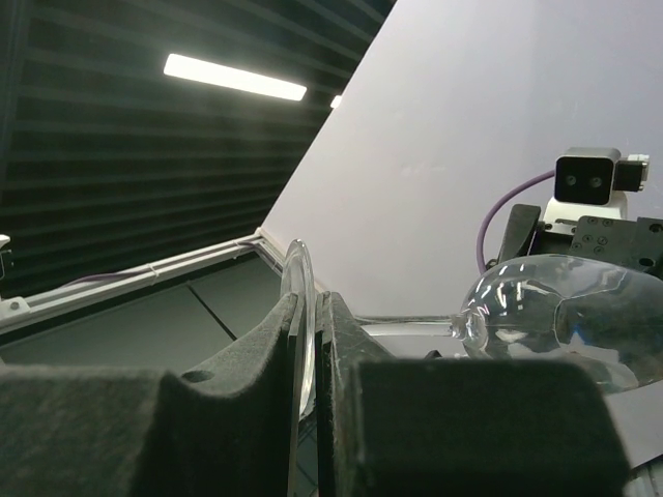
How far does the camera sit from the spot at pixel x=162, y=326?
Answer: 322 centimetres
How far does the camera sit from the spot at pixel x=170, y=359?
Answer: 308 centimetres
How far does the camera sit from the spot at pixel x=21, y=226?
Answer: 207 centimetres
How far does the camera sit from the spot at pixel x=640, y=26?
Answer: 62 centimetres
How far does the camera sit from the spot at pixel x=349, y=22?
Answer: 269 centimetres
How far does the camera sit from the spot at pixel x=93, y=68?
Answer: 172 centimetres
How far is the spot at pixel x=229, y=105 from where the picture was taken?
Answer: 245 centimetres
